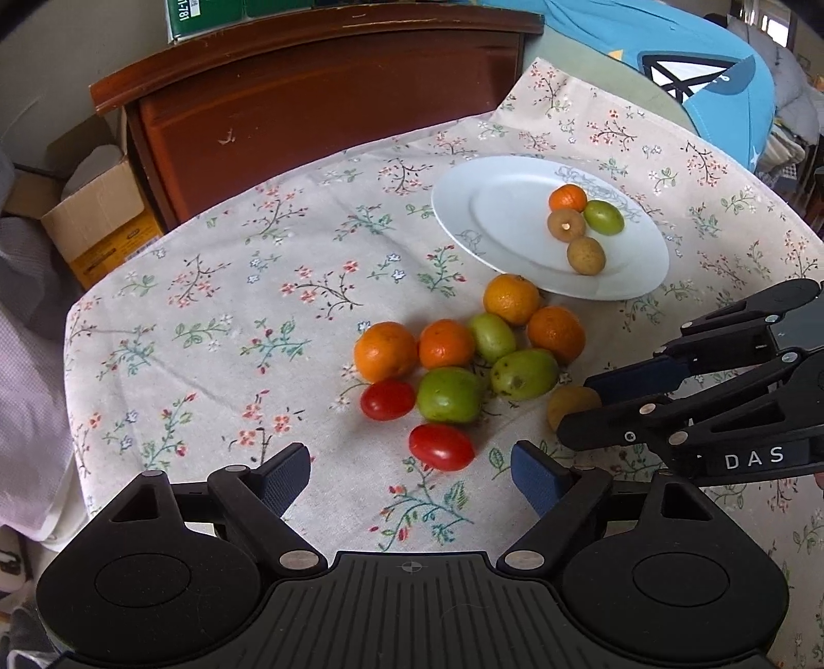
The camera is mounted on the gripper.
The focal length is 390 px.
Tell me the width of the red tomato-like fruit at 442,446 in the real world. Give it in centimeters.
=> It measures about 2 centimeters.
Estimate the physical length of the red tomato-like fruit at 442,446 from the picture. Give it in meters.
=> Best guess, 0.03 meters.
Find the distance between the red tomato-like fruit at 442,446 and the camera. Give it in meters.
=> The camera is 0.17 meters from the red tomato-like fruit at 442,446.
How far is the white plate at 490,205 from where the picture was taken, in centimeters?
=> The depth is 30 centimeters.
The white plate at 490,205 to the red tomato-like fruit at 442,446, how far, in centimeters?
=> That's roughly 22 centimeters.
